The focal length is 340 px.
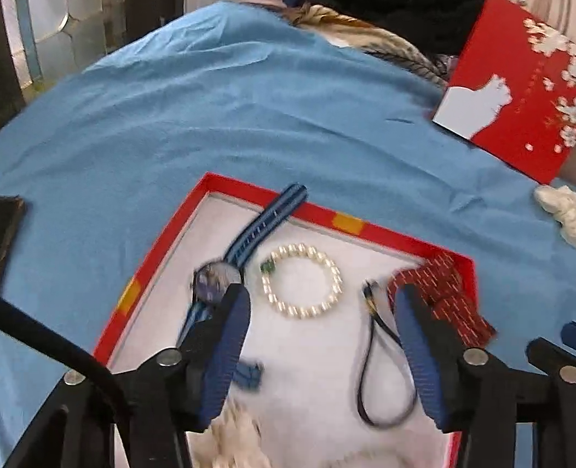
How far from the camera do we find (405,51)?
504 millimetres

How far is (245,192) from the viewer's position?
302 millimetres

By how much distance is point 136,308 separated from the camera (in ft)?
0.763

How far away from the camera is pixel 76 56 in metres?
0.657

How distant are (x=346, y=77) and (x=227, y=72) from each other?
182 mm

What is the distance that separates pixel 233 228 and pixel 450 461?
265 millimetres

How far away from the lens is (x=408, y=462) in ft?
0.636

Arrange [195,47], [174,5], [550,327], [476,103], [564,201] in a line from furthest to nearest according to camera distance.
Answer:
1. [174,5]
2. [195,47]
3. [476,103]
4. [564,201]
5. [550,327]

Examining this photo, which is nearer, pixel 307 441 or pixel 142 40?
pixel 307 441

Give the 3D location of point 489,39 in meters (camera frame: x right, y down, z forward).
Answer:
(0.284, -0.277, 0.357)

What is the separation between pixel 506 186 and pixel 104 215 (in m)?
0.502

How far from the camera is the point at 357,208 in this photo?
331mm

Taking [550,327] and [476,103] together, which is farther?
[476,103]

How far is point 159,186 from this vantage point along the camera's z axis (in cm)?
31.0

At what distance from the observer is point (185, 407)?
0.070 meters

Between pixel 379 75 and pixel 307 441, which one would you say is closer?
pixel 307 441

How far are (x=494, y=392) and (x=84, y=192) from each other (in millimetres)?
347

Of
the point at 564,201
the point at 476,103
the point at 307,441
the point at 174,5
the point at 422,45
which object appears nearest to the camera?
the point at 307,441

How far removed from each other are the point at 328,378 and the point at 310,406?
0.084ft

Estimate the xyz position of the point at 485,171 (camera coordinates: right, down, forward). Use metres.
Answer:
(0.279, -0.085, 0.412)

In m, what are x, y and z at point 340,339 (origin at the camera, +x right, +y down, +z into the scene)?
(0.039, 0.082, 0.247)

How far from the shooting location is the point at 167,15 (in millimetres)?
842

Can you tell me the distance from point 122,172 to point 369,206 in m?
0.257
